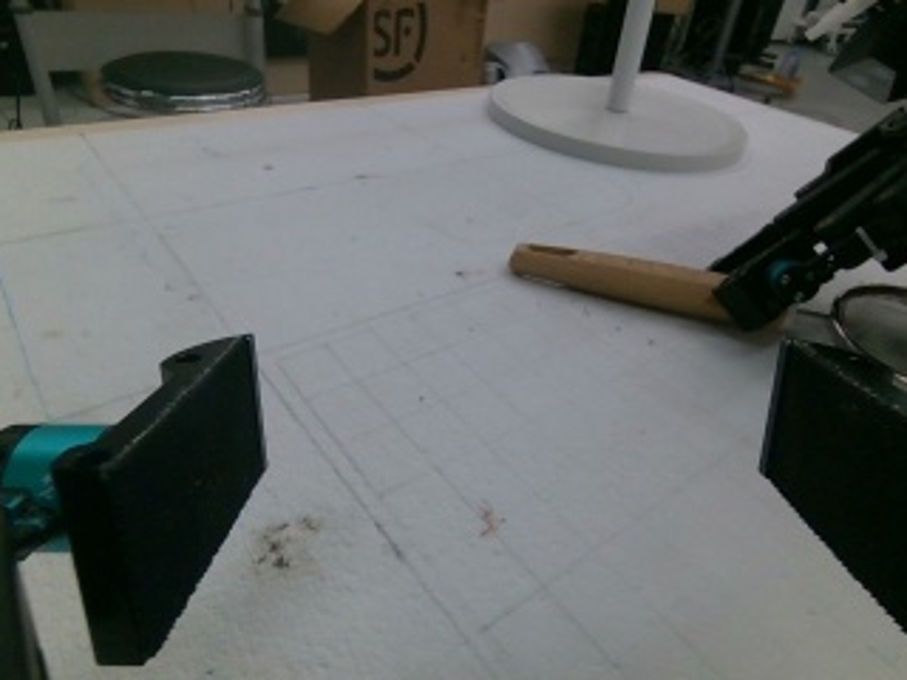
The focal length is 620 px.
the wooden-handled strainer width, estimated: 2.2 cm
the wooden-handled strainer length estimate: 9.5 cm
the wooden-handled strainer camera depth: 28.1 cm
